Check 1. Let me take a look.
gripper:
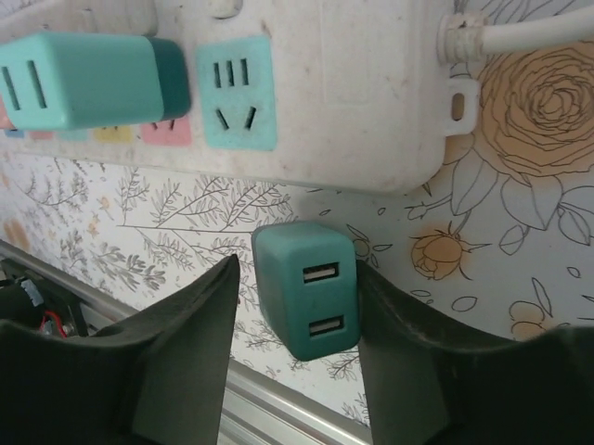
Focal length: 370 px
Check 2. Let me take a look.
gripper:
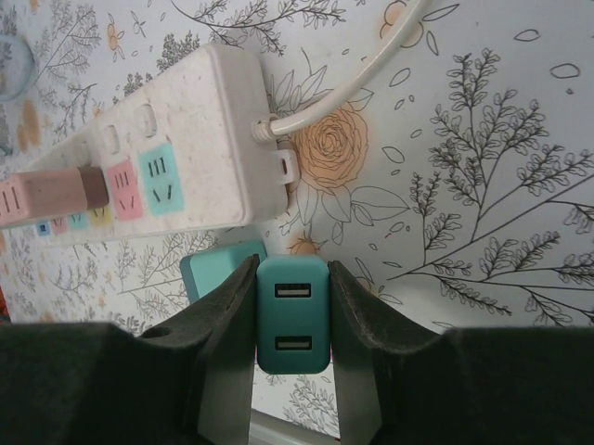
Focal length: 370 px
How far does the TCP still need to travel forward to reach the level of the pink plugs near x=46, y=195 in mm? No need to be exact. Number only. 61
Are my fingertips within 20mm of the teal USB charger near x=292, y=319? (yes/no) no
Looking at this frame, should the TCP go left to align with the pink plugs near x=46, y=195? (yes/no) yes
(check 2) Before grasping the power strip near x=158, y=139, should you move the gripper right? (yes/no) no
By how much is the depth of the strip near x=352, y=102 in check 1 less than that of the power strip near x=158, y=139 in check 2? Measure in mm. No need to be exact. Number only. 87
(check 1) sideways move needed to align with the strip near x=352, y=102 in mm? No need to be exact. 16 to the right
